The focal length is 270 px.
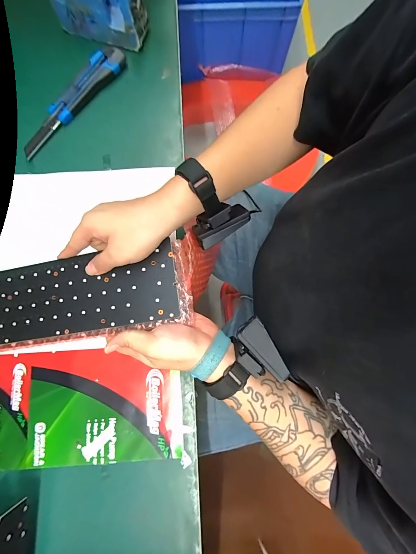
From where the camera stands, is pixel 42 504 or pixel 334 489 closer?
pixel 334 489

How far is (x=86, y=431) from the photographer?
33.5 cm

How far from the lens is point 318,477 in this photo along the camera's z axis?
289mm

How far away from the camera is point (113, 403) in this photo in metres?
0.342

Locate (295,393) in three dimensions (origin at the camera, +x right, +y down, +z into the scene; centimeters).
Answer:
(10.4, 13.7, 31.9)

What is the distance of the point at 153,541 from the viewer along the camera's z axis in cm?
31.4

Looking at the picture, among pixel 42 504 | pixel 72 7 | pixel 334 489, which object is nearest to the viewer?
pixel 334 489

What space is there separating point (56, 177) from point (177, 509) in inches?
18.37

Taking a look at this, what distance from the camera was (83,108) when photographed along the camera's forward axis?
1.355 feet

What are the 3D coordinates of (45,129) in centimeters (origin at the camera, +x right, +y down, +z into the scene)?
(-24.4, -22.2, 40.6)

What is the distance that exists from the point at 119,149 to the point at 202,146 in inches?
32.15

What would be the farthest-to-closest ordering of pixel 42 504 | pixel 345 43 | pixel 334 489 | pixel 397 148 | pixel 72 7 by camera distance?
pixel 72 7 → pixel 42 504 → pixel 334 489 → pixel 345 43 → pixel 397 148

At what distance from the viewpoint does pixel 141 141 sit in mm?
409

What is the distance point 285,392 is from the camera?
0.313m

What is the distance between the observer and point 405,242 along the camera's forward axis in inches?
6.48

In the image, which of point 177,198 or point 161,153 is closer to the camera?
point 177,198

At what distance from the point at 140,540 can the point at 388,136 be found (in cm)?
46.5

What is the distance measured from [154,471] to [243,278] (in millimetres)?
332

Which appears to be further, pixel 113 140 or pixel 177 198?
pixel 113 140

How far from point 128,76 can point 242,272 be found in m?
0.377

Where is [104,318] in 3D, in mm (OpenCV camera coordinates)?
(-122, 49, 318)

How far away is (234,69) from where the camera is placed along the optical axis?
3.601 feet

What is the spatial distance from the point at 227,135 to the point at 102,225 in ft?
0.547
